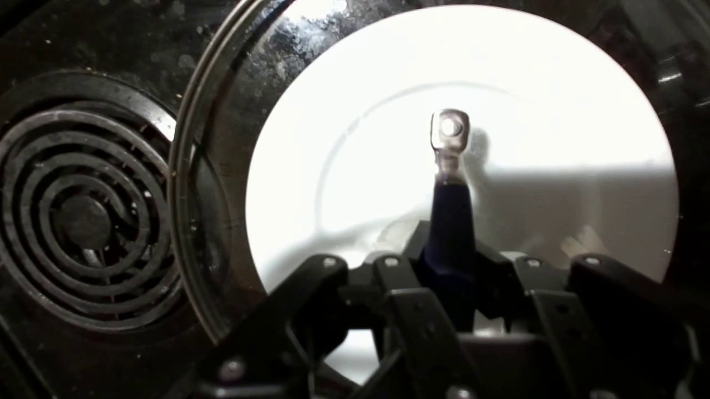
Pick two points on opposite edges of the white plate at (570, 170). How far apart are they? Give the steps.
True span ≈ 20.8 cm
Edges: (254, 151), (666, 139)
Apparent span = √((666 - 254)² + (151 - 139)²) = 412 px
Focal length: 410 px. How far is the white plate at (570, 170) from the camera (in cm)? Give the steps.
Depth = focal length × true span / apparent span = 410 × 20.8 / 412 = 20.7 cm
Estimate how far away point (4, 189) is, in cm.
26.2
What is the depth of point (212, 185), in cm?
25.1
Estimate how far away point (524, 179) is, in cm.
21.7
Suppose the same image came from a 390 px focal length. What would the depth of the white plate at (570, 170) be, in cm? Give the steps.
Depth = focal length × true span / apparent span = 390 × 20.8 / 412 = 19.7 cm
